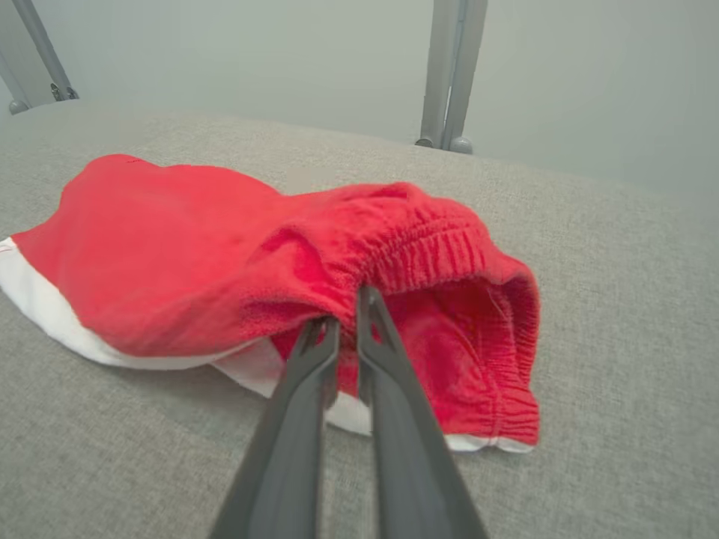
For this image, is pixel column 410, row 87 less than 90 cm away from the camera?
yes
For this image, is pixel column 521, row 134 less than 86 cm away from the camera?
yes
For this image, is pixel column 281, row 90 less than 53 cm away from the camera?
no
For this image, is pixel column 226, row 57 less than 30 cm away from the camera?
no
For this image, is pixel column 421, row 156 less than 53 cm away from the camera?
yes
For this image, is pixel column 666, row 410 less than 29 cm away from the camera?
yes
